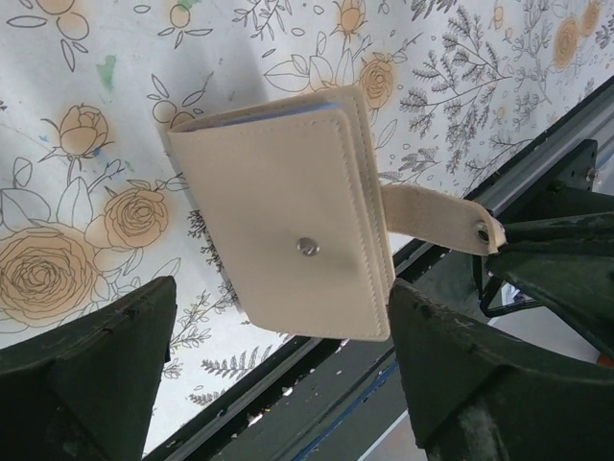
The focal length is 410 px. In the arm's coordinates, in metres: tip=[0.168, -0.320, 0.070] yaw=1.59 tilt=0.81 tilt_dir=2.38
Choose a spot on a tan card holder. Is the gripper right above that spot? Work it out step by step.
Tan card holder: at (301, 213)
Where the gripper would land: (212, 245)
Gap right in the image ≈ 0.016 m
Gap up in the image ≈ 0.023 m
Image right, in the arm's axes = (cos(yaw), sin(yaw)) = (cos(1.59), sin(1.59)) = (-0.019, 1.000)
Image up, in the arm's axes = (-sin(yaw), cos(yaw)) = (-1.000, -0.019)
Move = gap right * image right + gap up * image up = 0.016 * (-0.019, 1.000) + 0.023 * (-1.000, -0.019) = (-0.023, 0.016) m
Goal = tip + move = (0.168, -0.320) + (-0.023, 0.016) = (0.145, -0.304) m
Distance to move = sqrt((-0.023)^2 + 0.016^2) = 0.028 m
Lined up (within 0.02 m)? 0.028 >= 0.02, so no
